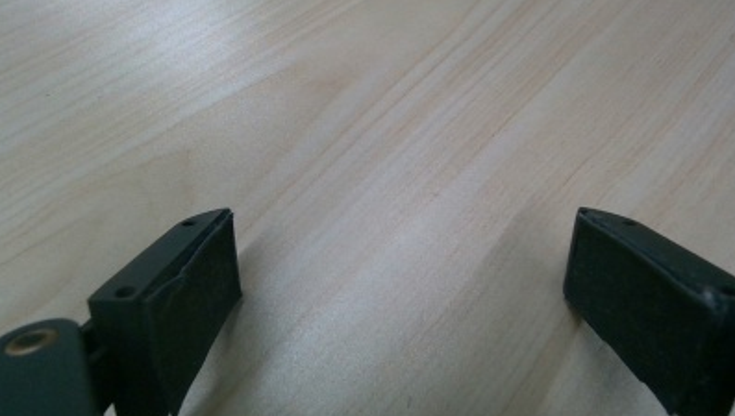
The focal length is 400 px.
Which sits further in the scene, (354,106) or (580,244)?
(354,106)

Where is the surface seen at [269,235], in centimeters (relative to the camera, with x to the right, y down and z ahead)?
(-2.7, 0.8, 11.2)

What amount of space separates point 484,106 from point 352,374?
93 millimetres

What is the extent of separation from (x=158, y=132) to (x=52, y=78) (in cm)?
4.9

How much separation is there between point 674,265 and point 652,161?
0.073m

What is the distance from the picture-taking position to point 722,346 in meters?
0.058

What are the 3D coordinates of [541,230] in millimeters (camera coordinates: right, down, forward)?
(49, 6, 114)

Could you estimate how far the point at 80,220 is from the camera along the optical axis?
11.3 centimetres

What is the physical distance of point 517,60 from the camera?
0.143m

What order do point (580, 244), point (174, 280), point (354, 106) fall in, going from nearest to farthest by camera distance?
point (174, 280), point (580, 244), point (354, 106)

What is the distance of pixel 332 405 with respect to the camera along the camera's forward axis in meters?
0.093

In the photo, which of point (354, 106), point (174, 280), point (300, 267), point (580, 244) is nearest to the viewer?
point (174, 280)

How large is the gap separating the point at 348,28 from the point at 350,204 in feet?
0.244

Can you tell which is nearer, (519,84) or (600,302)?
(600,302)

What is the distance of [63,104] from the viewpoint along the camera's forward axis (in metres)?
0.133

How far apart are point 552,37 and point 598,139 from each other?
4.7 cm

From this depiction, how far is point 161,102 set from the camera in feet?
0.438

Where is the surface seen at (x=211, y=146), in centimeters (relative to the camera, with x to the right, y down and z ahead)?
(-4.9, -1.9, 12.5)

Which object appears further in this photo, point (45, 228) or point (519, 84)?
point (519, 84)

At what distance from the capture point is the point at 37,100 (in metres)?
0.134

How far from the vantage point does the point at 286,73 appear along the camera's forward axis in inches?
5.50

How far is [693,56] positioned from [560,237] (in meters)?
0.093

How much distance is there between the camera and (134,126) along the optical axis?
0.129m
